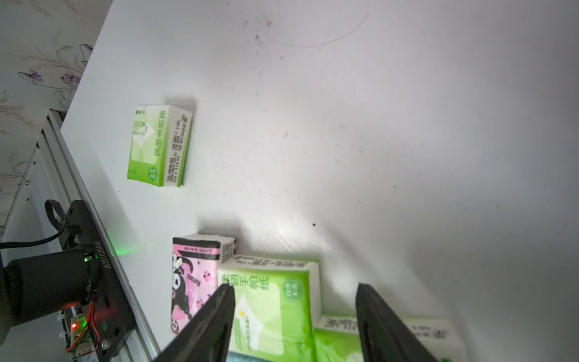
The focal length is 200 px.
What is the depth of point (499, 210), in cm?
10.6
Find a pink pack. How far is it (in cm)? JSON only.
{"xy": [200, 252], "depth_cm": 15.5}
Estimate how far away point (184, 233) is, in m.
0.201
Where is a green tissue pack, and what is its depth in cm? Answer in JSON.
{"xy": [161, 125], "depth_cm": 18.3}
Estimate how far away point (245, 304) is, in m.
0.134
